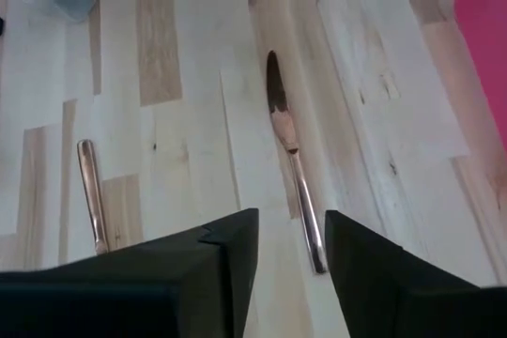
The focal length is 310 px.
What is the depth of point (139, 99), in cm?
32.5
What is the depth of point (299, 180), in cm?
28.5
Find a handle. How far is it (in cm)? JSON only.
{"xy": [307, 211], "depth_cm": 27.6}
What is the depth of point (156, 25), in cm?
35.2
